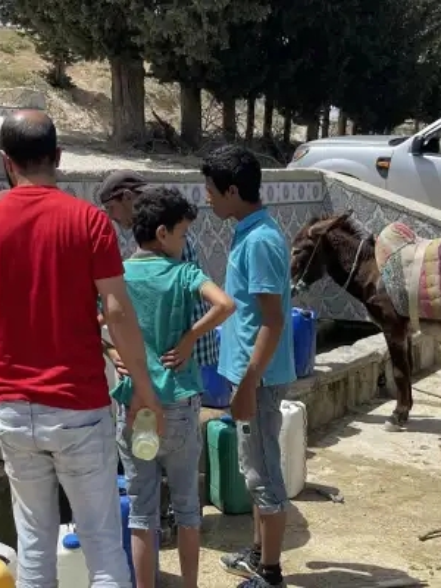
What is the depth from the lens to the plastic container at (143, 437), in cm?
273.0
